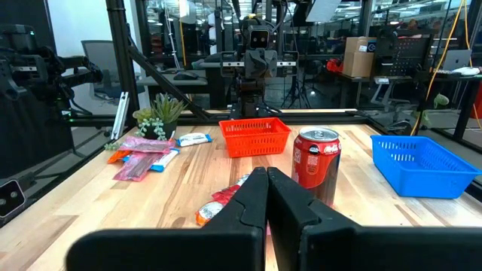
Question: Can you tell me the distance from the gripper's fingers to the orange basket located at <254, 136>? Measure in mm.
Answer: My estimate: 424 mm.

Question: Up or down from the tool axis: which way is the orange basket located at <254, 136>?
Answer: The gripper should go down.

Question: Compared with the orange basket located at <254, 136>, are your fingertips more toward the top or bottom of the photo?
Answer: The fingertips are closer to the bottom edge than the orange basket located at <254, 136>.

